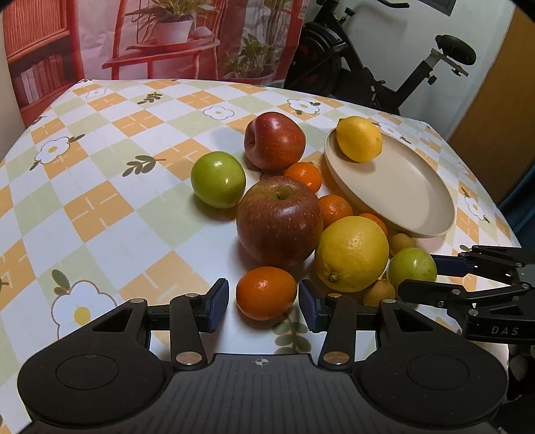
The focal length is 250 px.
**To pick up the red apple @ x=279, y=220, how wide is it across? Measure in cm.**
6.0 cm.

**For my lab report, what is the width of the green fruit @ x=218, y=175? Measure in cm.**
4.5 cm.

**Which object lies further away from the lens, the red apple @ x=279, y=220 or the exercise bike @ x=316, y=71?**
The exercise bike.

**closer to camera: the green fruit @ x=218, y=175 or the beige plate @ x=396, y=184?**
The green fruit.

